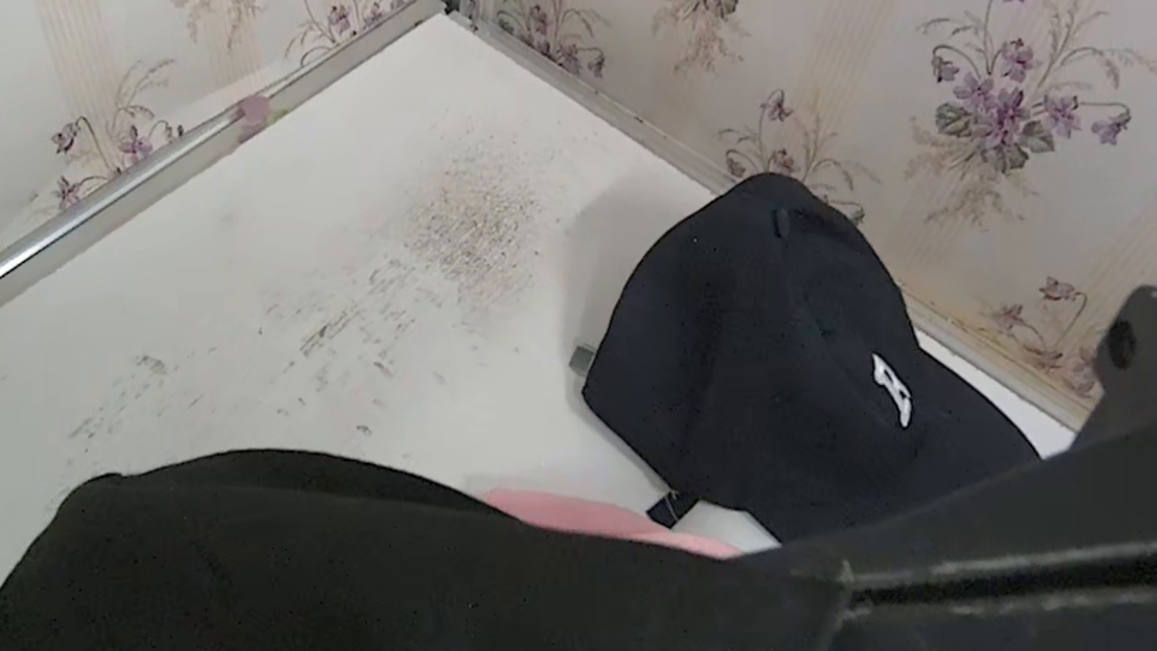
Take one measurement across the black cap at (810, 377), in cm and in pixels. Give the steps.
Actual size ≈ 17.0 cm
Opposite edges: (671, 489), (902, 304)
Apparent size = √((902 - 671)² + (489 - 304)²) = 296 px
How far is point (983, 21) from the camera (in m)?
0.58
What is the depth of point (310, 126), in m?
0.69
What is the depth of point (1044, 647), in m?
0.12
